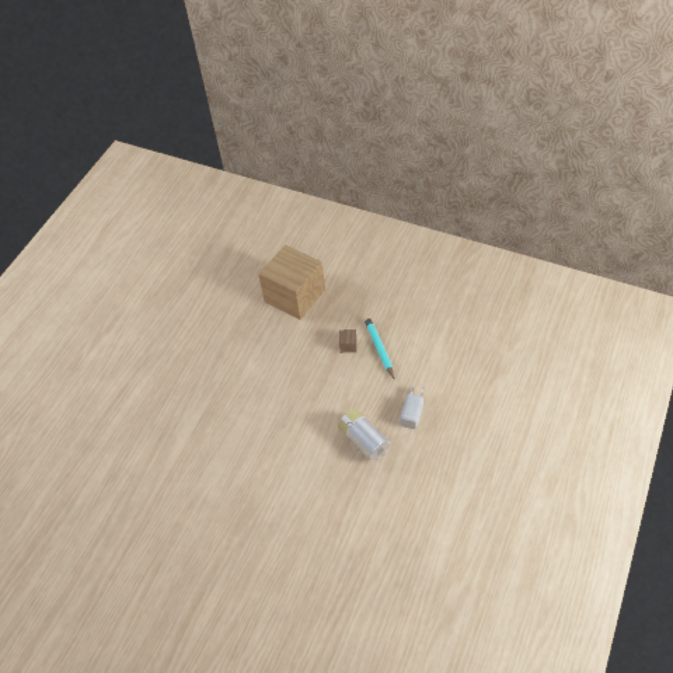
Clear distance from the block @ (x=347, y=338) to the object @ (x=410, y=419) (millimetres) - 96 mm
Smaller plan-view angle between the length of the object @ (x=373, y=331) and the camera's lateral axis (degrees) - 72°
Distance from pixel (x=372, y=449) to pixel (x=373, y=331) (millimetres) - 189 mm
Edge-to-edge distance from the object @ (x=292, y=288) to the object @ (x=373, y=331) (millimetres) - 79 mm
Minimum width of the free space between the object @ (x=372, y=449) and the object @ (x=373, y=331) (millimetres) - 71 mm
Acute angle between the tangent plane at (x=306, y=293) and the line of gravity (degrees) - 1°
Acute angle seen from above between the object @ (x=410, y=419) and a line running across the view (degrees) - 74°
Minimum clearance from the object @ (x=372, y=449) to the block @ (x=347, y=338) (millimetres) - 100 mm
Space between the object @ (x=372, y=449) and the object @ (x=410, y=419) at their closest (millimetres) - 30 mm
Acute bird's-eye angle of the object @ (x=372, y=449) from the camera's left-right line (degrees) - 50°
